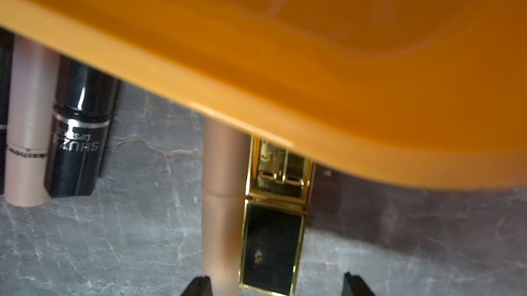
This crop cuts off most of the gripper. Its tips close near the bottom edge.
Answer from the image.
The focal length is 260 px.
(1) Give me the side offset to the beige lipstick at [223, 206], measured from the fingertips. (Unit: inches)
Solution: Just about 0.8 in left.
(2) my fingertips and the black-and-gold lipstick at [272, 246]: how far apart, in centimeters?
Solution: Around 1.5 cm, I'd say.
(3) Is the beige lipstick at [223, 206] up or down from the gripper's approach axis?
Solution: Move up.
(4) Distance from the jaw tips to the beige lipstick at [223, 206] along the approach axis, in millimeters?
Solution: 18 mm from the fingertips.
